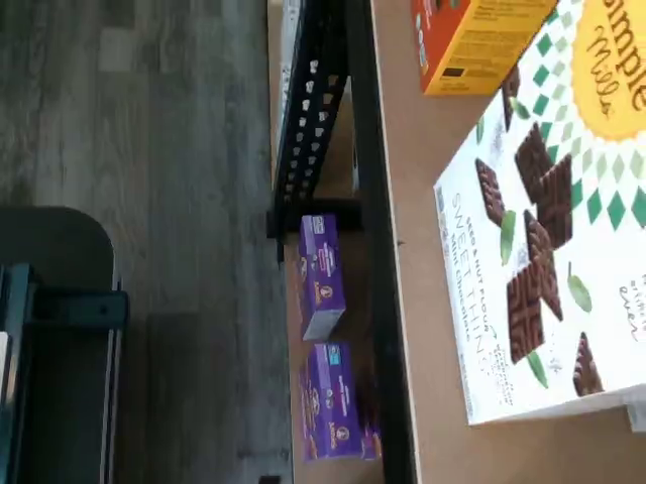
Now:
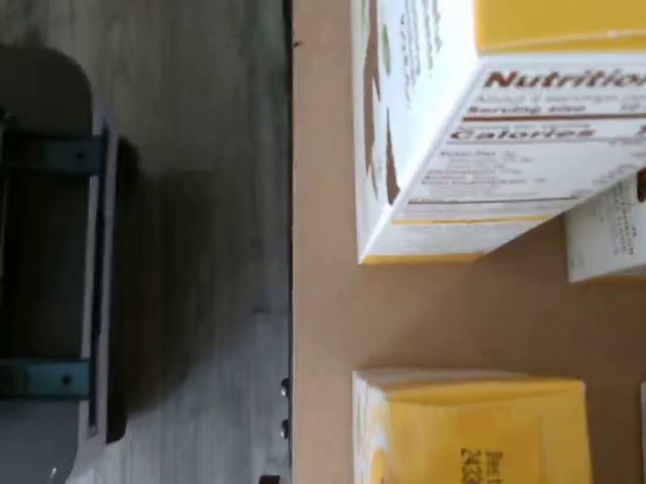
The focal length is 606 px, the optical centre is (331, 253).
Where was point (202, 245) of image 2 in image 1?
[186, 388]
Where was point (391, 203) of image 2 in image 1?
[582, 398]
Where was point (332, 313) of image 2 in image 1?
[453, 471]
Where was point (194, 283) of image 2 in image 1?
[178, 428]
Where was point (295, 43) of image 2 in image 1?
[397, 243]
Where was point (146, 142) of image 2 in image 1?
[132, 287]
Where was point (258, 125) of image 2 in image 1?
[242, 269]
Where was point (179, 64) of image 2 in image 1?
[165, 213]
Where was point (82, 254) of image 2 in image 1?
[98, 407]
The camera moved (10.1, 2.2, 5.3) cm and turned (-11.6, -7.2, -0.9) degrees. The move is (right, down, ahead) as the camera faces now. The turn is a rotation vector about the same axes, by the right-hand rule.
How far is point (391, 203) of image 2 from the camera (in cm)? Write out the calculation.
Match in image 1: (582, 398)
Lens distortion: small
With the camera's turn undone = (582, 398) rotated by (11.6, 7.2, 0.9) degrees = (666, 282)
Shift in x = 666 - 391 = 275 px
Pixels from centre = 666 - 331 = 335 px
Depth = (focal length × move right - pixels from centre × move ahead) / shift = (606 × 10.1 - 335 × 5.3) / 275 = (6120.6 - 1775.5) / 275 = 4345.1 / 275 = 15.8 cm
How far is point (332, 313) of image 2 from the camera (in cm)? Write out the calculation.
Match in image 1: (453, 471)
Lens distortion: small
With the camera's turn undone = (453, 471) rotated by (11.6, 7.2, 0.9) degrees = (524, 347)
Shift in x = 524 - 332 = 192 px
Pixels from centre = 524 - 331 = 193 px
Depth = (focal length × move right - pixels from centre × move ahead) / shift = (606 × 10.1 - 193 × 5.3) / 192 = (6120.6 - 1022.9) / 192 = 5097.7 / 192 = 26.6 cm
